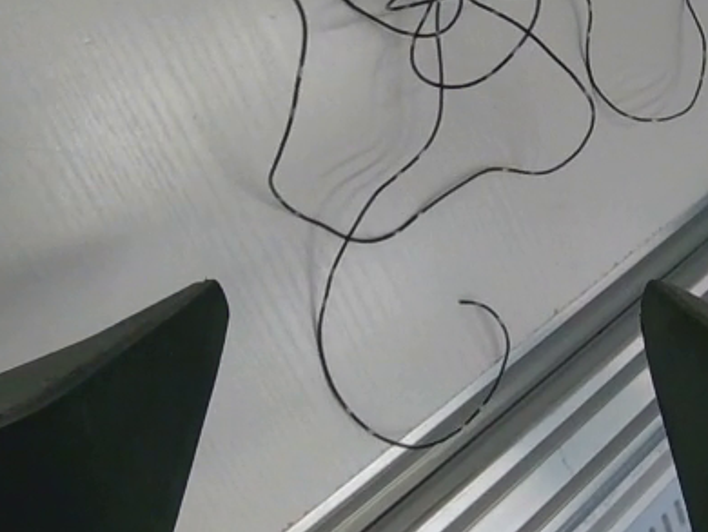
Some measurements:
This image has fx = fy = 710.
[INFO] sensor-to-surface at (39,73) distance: 9.2 inches.
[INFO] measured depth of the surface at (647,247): 14.3 inches.
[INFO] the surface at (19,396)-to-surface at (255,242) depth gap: 7.1 inches.
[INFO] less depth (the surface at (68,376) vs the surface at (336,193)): The surface at (68,376).
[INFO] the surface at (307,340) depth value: 11.2 inches.
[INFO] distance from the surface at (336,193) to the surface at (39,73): 4.4 inches.
